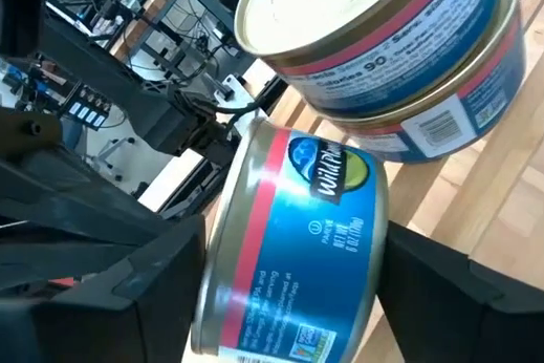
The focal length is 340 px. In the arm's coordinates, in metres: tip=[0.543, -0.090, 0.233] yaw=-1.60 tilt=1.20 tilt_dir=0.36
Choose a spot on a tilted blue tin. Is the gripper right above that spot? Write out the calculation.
Tilted blue tin: pixel (301, 247)
Going straight down, the gripper lands at: (289, 232)
Offset right in the image ≈ 0.011 m
Offset up in the image ≈ -0.013 m
Image right, in the arm's axes = (cos(yaw), sin(yaw)) = (cos(-1.60), sin(-1.60)) = (-0.029, -1.000)
Image up, in the arm's axes = (-sin(yaw), cos(yaw)) = (1.000, -0.029)
Move = offset right × image right + offset up × image up = 0.011 × (-0.029, -1.000) + (-0.013) × (1.000, -0.029) = (-0.013, -0.011) m
Goal = tip + move = (0.543, -0.090) + (-0.013, -0.011) = (0.530, -0.101) m
Length of the move = √((-0.013)² + (-0.011)²) = 0.017 m
Lined up (within 0.02 m)? 0.017 < 0.02, so yes
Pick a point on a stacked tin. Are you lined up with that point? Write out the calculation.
Stacked tin: pixel (395, 58)
Going straight down, the gripper lands at: (289, 232)
Offset right in the image ≈ 0.050 m
Offset up in the image ≈ 0.037 m
Image right, in the arm's axes = (cos(yaw), sin(yaw)) = (cos(-1.60), sin(-1.60)) = (-0.029, -1.000)
Image up, in the arm's axes = (-sin(yaw), cos(yaw)) = (1.000, -0.029)
Move = offset right × image right + offset up × image up = 0.050 × (-0.029, -1.000) + 0.037 × (1.000, -0.029) = (0.036, -0.051) m
Goal = tip + move = (0.543, -0.090) + (0.036, -0.051) = (0.579, -0.141) m
Length of the move = √(0.036² + (-0.051)²) = 0.062 m
Lined up (within 0.02 m)? 0.062 ≥ 0.02, so no
